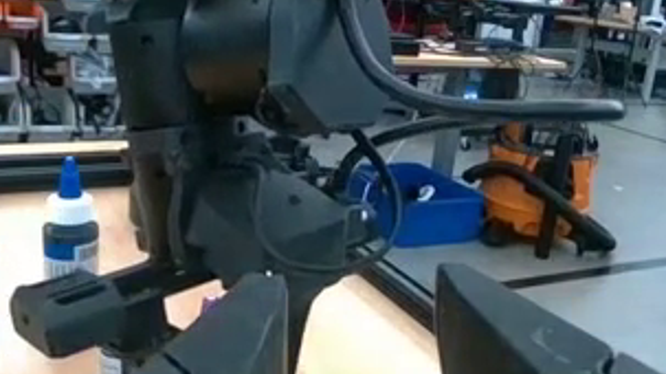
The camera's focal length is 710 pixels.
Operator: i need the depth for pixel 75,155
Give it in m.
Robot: approx. 0.796 m
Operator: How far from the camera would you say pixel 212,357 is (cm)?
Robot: approx. 7.3 cm
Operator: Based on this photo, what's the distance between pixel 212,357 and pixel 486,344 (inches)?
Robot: approx. 1.3 in
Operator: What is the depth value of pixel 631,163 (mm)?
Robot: approx. 4429 mm
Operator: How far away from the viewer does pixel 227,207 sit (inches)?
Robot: approx. 11.8 in
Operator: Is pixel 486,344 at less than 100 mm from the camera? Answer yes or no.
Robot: yes
